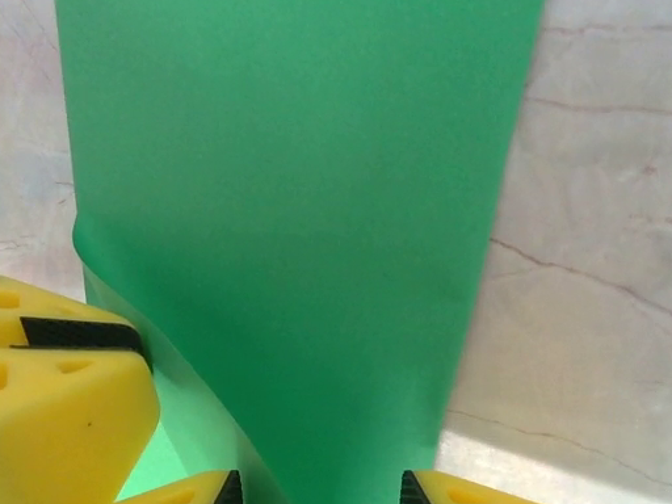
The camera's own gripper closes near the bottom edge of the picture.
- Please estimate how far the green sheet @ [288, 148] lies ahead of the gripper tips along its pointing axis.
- Approx. 3 cm.
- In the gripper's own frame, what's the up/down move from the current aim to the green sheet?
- That's 6 cm up, gripper frame.
